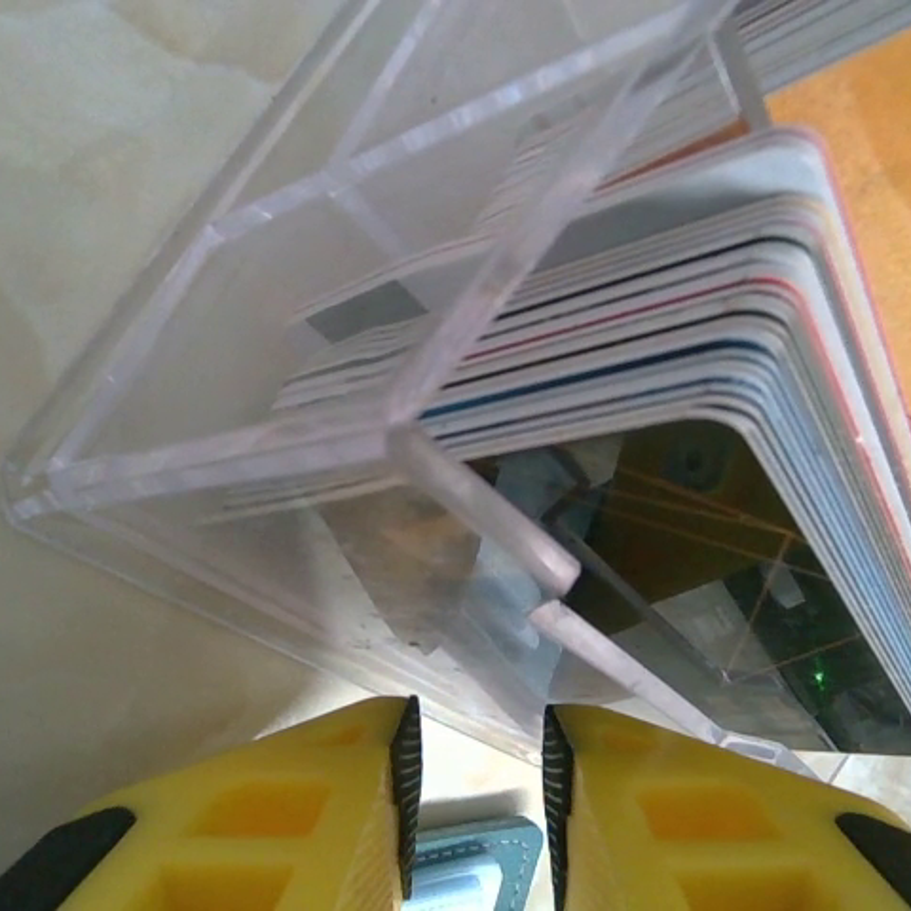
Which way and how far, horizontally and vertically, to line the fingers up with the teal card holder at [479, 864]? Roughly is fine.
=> Left 0 cm and down 4 cm.
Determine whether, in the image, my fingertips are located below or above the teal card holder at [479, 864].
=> Above.
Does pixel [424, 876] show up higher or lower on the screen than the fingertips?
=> Lower.
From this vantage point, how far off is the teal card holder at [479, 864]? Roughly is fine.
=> 12 cm.
